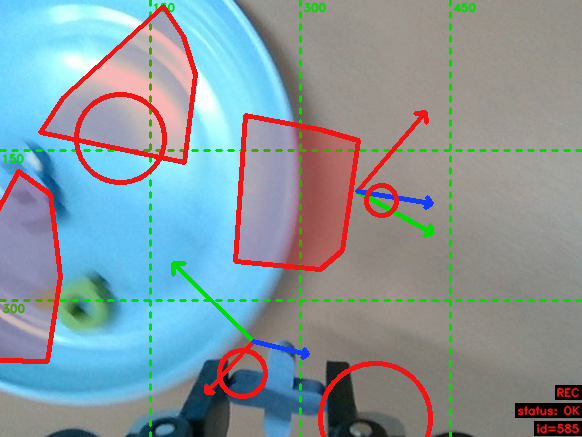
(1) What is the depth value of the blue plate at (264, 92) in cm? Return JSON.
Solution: {"value_cm": 20.2}
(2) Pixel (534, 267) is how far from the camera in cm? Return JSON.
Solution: {"value_cm": 21.9}
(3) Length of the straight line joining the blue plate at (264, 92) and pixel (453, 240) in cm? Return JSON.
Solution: {"value_cm": 10.3}
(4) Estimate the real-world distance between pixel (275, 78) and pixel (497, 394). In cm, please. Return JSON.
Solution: {"value_cm": 17.1}
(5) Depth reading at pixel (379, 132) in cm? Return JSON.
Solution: {"value_cm": 21.7}
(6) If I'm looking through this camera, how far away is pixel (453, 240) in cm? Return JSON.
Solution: {"value_cm": 22.1}
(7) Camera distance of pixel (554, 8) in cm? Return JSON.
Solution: {"value_cm": 20.2}
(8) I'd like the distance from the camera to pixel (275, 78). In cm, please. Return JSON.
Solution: {"value_cm": 19.1}
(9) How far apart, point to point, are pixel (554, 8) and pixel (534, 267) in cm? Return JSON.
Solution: {"value_cm": 10.8}
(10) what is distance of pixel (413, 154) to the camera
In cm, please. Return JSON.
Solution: {"value_cm": 21.7}
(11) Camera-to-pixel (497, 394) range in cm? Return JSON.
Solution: {"value_cm": 23.0}
